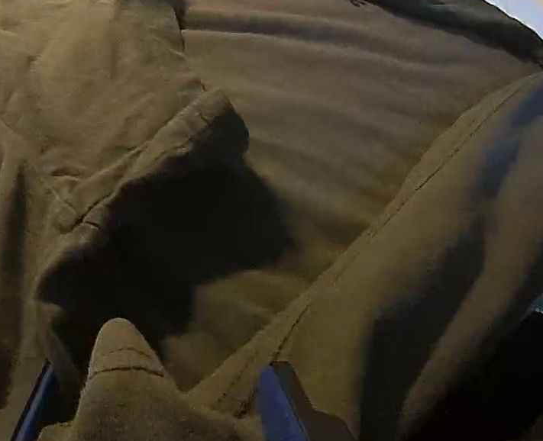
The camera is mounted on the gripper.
Quick one: depth of the dark olive-brown shirt near (302, 55), in centimeters? Digits only.

25.1

From the camera's point of view, how much farther is point (507, 28) than point (131, 293), in centimeters? Digits only.

19.1

How far is point (337, 75) from me, looking through this camera, in centimeters? Digits only.

24.8

Depth comparison between point (279, 20) and point (402, 396): which is farther?

point (279, 20)

What is the depth value of point (14, 433), in centimeters? Digits only.

7.2

Is point (435, 123) less than 50 cm out from the lens? True or false?

true

